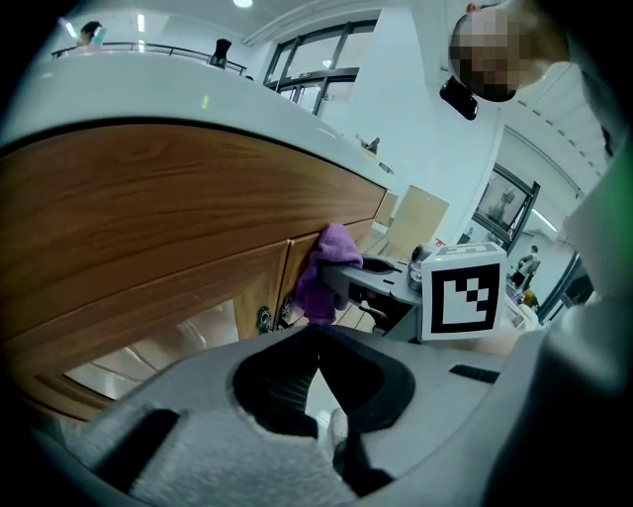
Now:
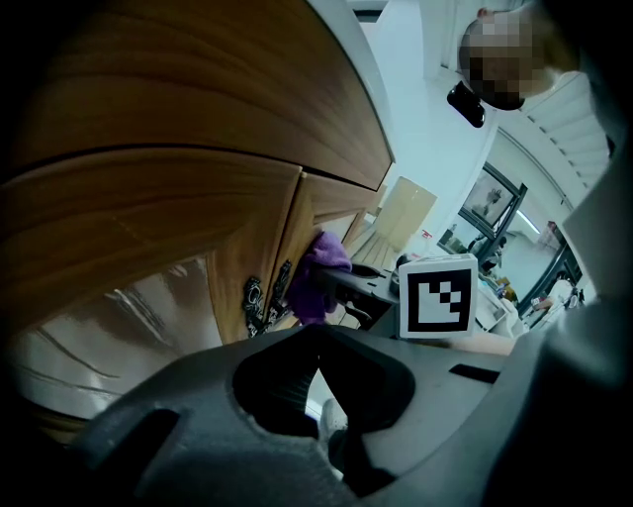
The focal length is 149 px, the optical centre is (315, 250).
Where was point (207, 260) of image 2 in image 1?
[234, 302]
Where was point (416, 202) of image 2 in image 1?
[428, 210]
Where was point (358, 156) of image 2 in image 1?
[343, 208]
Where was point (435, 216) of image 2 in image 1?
[448, 223]
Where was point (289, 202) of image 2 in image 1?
[284, 260]
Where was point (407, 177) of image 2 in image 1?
[418, 186]
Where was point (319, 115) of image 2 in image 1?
[298, 205]
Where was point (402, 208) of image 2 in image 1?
[414, 217]
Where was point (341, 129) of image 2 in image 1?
[320, 202]
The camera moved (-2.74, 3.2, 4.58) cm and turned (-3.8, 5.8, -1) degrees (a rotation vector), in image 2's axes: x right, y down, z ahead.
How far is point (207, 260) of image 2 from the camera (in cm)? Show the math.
Match in image 1: (234, 302)
Lens distortion: too large to triangulate
Estimated depth ≈ 7.0 cm
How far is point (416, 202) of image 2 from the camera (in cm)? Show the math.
Match in image 1: (428, 210)
Lens distortion: too large to triangulate
Estimated depth ≈ 185.1 cm
